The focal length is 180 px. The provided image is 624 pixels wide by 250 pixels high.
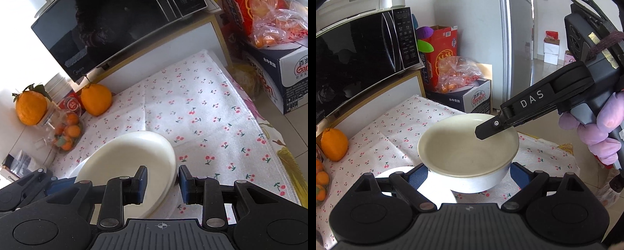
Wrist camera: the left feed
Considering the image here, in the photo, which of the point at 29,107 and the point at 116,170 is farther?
the point at 29,107

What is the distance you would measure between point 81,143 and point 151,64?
0.313 metres

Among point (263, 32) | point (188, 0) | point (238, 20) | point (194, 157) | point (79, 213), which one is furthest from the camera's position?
point (238, 20)

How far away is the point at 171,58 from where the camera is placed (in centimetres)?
52.9

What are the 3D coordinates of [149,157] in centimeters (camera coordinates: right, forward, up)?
(-0.4, 17.6, -3.2)

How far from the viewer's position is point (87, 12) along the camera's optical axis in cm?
38.8

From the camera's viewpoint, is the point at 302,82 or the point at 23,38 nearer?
the point at 23,38

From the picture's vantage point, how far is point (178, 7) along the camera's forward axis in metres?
0.391

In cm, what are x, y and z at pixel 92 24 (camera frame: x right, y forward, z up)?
(-16.9, 41.3, 26.8)

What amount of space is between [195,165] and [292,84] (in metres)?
0.475

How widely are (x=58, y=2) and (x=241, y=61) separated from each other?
2.386 feet

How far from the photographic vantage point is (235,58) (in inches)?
28.12

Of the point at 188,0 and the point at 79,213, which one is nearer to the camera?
the point at 79,213

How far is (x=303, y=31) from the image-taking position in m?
0.364

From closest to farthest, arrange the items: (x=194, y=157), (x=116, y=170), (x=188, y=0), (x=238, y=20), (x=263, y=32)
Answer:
(x=116, y=170), (x=194, y=157), (x=188, y=0), (x=263, y=32), (x=238, y=20)

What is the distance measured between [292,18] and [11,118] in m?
0.893

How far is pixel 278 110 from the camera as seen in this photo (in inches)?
22.40

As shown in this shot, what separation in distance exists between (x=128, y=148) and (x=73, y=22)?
0.416 m

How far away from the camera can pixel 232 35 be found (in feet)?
2.273

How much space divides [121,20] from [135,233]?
19.04 inches

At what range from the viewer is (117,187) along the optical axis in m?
0.084

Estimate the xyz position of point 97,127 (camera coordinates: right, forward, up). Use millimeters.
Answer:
(-161, 496, -8)

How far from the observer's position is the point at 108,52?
1.538ft
